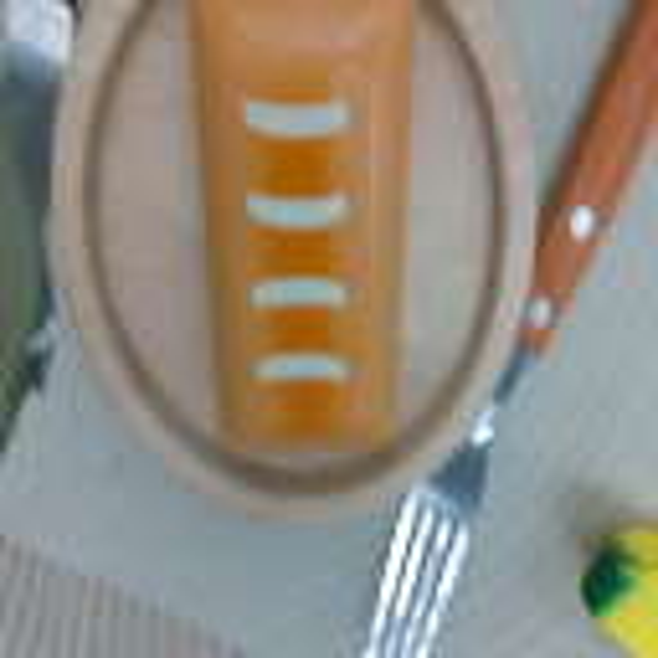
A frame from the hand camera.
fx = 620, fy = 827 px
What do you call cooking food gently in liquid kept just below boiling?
Simmering
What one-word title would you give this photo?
Tableware
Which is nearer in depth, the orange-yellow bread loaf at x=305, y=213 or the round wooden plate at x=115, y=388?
orange-yellow bread loaf
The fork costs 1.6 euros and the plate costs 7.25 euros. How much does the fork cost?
The fork costs 1.6 euros.
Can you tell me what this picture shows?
An orange object with four pale stripes sits on an oval wooden plate, with a wooden-handled fork beside it and part of a yellow and green object at the right edge.
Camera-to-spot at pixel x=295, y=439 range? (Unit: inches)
6.8
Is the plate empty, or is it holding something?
Holding something
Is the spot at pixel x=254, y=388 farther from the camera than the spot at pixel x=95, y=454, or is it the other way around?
spot at pixel x=95, y=454
